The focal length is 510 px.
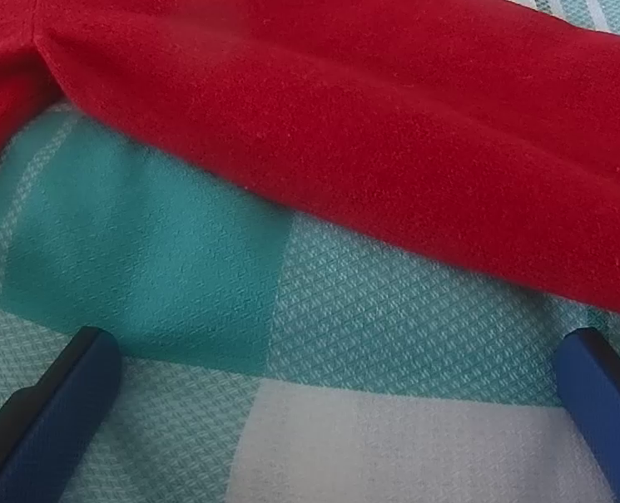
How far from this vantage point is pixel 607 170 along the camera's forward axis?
115 mm

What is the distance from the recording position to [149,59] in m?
0.138

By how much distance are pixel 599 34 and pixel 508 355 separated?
0.119 meters

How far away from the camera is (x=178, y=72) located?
0.440 ft

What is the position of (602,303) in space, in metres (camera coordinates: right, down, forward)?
(0.065, 0.013, 0.101)

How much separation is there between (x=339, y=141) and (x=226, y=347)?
0.053m

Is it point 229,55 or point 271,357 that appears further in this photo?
point 229,55

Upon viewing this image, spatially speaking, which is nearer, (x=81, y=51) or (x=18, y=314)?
(x=18, y=314)

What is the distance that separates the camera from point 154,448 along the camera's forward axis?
9.1 cm

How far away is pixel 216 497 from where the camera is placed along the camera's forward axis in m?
0.086

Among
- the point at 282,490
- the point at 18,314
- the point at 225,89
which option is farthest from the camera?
the point at 225,89

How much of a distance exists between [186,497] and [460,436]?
52mm

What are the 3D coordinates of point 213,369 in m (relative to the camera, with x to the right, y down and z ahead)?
(-0.019, 0.024, 0.101)

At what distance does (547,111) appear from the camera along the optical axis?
0.417 ft

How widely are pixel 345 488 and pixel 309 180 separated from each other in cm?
6.8

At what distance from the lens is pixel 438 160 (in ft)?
0.363

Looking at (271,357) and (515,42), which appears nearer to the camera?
(271,357)

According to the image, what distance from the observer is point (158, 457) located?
0.090 metres

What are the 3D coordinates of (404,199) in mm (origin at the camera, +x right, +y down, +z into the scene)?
(21, -11, 111)

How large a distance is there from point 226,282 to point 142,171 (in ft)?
0.133

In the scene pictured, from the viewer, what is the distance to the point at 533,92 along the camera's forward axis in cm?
13.1

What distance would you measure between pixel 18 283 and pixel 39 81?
72mm

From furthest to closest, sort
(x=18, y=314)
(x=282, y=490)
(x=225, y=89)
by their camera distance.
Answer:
(x=225, y=89) > (x=18, y=314) > (x=282, y=490)
